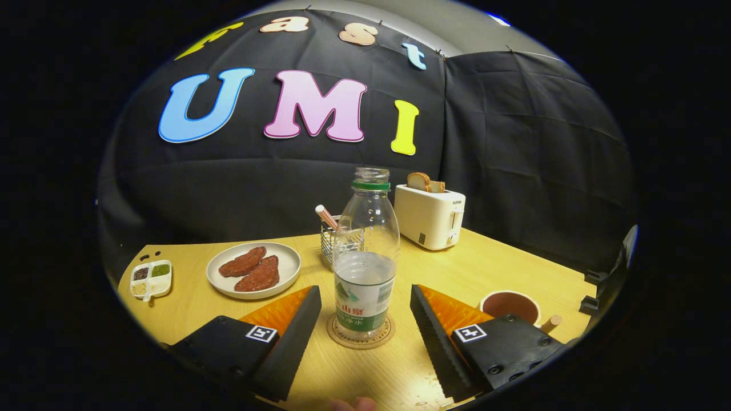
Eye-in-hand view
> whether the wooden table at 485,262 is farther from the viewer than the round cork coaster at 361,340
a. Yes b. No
a
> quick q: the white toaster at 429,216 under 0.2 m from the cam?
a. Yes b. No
b
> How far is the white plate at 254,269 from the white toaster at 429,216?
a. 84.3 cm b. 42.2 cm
b
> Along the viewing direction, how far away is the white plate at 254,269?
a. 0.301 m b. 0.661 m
a
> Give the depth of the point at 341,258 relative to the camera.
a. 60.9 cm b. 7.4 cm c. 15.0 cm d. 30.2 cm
c
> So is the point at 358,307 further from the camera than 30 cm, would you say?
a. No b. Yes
a
